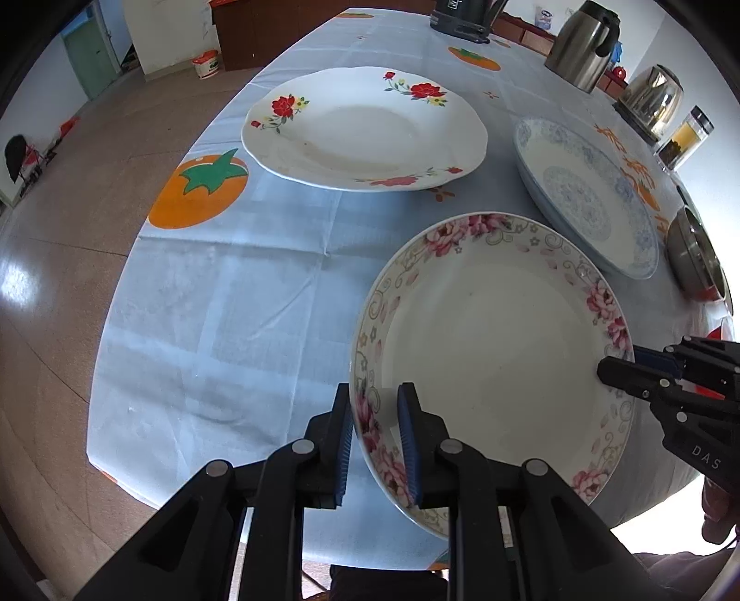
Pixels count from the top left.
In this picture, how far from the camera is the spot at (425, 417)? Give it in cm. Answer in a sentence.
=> The distance from the camera to the spot at (425, 417) is 9.0 centimetres.
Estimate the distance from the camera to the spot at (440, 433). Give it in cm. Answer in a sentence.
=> The depth of the spot at (440, 433) is 8.2 centimetres.
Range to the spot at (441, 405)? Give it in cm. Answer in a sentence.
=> The spot at (441, 405) appears at a camera distance of 13.0 centimetres.
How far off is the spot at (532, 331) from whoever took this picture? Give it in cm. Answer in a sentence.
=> The estimated depth of the spot at (532, 331) from the camera is 14.6 centimetres.
